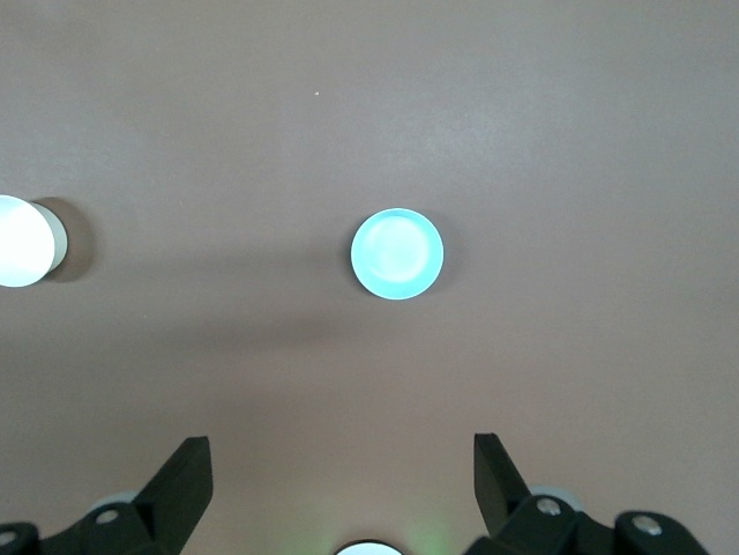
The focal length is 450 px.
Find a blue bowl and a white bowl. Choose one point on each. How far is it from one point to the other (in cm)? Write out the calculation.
Blue bowl: pixel (397, 253), depth ≈ 61.6 cm
White bowl: pixel (24, 239), depth ≈ 57.3 cm
Gap across the image ≈ 48.5 cm
Depth gap = 61.6 - 57.3 = 4.3 cm
Straight-line distance = √(gap across the image² + depth gap²) = √(48.5² + 4.3²) = 48.7 cm
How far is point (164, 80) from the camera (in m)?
0.582
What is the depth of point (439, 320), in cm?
64.7
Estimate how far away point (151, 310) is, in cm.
64.8
